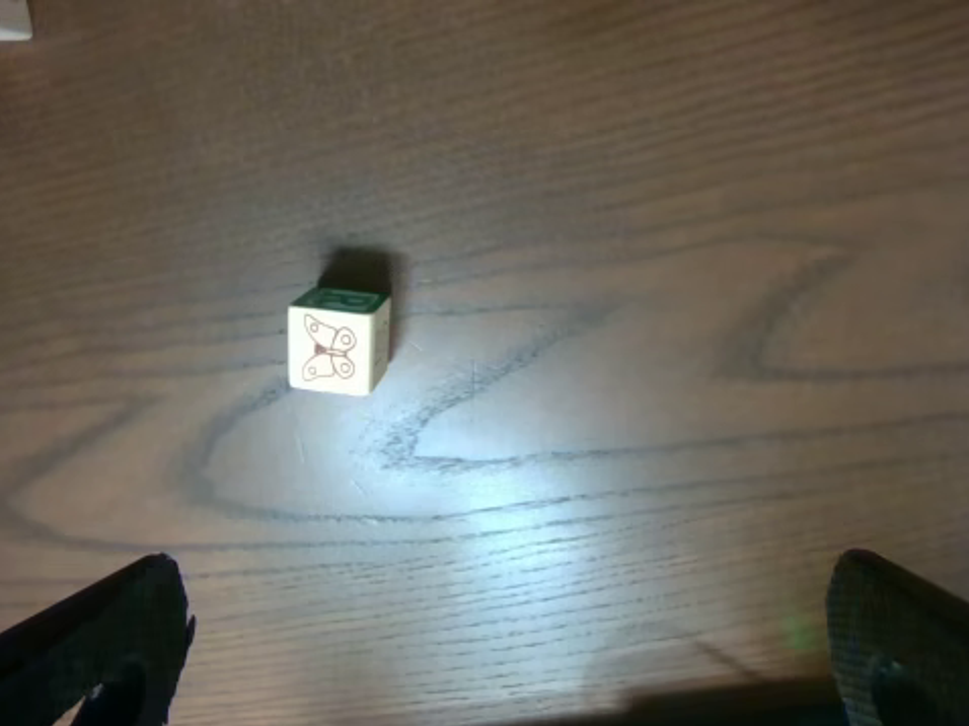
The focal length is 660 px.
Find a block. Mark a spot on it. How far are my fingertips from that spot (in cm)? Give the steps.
Where the fingertips would meet: at (495, 603), depth: about 9.5 cm
Block: at (337, 317), depth: about 22.4 cm
Ahead = object depth - fingertip depth = 22.4 - 9.5 = 12.9 cm
Right of the fingertips: about -5.4 cm
Down from the fingertips: about -5.0 cm
Total distance = sqrt(ahead^2 + right^2 + down^2) = sqrt(12.9^2 + (-5.4)^2 + (-5.0)^2) = 14.9 cm
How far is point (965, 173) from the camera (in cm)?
22.3
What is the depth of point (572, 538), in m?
0.282
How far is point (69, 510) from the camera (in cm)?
29.5
